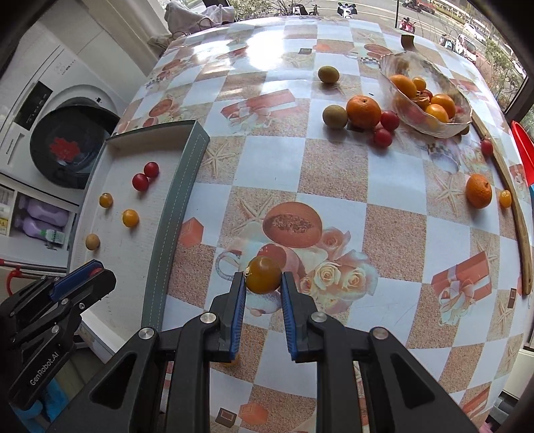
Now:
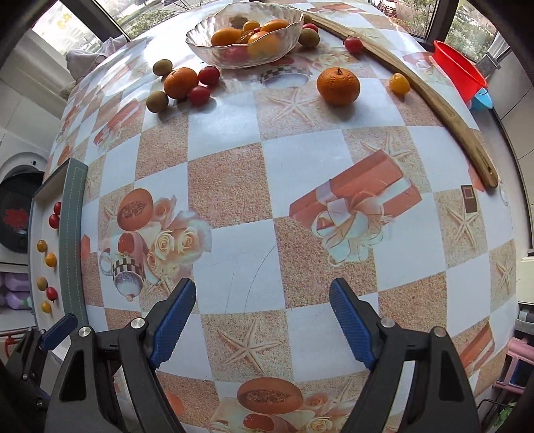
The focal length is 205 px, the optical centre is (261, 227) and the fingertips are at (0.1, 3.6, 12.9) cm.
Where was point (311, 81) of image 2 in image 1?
[460, 172]
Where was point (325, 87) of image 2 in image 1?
[475, 192]
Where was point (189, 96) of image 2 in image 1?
[375, 134]
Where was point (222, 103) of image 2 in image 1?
[399, 158]
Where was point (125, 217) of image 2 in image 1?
[278, 228]
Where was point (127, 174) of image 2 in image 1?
[286, 179]
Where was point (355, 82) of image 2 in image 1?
[490, 196]
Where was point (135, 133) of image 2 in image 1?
[296, 135]
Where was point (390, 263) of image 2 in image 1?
[464, 330]
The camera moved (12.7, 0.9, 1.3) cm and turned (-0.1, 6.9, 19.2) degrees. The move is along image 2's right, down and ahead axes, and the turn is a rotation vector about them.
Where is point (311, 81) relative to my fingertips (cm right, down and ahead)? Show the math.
In image 1: (460, 172)
Lens distortion: too large to triangulate
Depth ≈ 15.5 cm
Right of the camera ≈ 4.7 cm
Down from the camera ≈ -13.9 cm
From the fingertips = (right, down, depth) − fingertips = (4.7, -13.9, 15.5) − (0.1, 3.6, 12.9) = (4.6, -17.5, 2.6) cm
Between the fingers? no
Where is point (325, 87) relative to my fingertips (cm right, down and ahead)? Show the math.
In image 1: (475, 192)
Lens distortion: too large to triangulate
Depth ≈ 12.9 cm
Right of the camera ≈ 5.0 cm
Down from the camera ≈ -11.1 cm
From the fingertips = (right, down, depth) − fingertips = (5.0, -11.1, 12.9) − (0.1, 3.6, 12.9) = (4.9, -14.7, 0.0) cm
Between the fingers? no
